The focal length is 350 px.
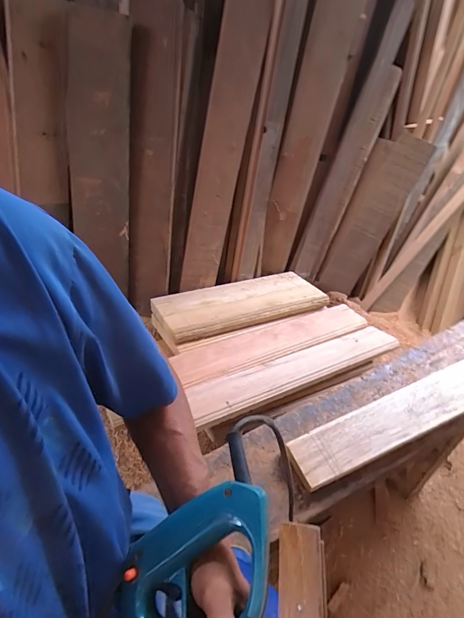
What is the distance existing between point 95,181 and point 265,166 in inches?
18.57

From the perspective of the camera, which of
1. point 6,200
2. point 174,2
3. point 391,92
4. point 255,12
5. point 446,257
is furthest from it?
point 446,257

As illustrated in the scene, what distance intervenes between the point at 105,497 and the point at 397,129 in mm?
1164

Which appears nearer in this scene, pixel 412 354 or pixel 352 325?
pixel 412 354

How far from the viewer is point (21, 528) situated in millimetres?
233

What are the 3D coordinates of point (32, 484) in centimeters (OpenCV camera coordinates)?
(-13.3, 11.7, 23.5)

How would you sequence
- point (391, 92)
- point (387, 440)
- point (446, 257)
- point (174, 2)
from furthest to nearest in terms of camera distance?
point (446, 257) → point (391, 92) → point (174, 2) → point (387, 440)

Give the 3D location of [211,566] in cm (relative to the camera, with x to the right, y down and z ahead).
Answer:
(-1.8, 22.4, 30.8)

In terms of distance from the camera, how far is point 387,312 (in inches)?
51.15

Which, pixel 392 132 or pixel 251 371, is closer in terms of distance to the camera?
pixel 251 371

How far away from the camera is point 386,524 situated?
40.72 inches

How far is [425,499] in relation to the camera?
1067 millimetres

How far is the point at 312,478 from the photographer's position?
1.973ft

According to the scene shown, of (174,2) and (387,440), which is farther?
(174,2)

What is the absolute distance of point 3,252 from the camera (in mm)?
208

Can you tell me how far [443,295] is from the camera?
127.9 cm

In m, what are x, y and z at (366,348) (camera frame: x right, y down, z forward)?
(0.373, 0.109, 0.982)

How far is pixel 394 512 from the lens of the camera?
1.027m

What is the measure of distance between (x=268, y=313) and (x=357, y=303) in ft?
1.515

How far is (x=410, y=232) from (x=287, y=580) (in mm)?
1198

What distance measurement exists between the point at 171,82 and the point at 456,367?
2.953 ft

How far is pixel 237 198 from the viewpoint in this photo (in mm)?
1077

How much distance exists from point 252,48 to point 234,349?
93.2 centimetres
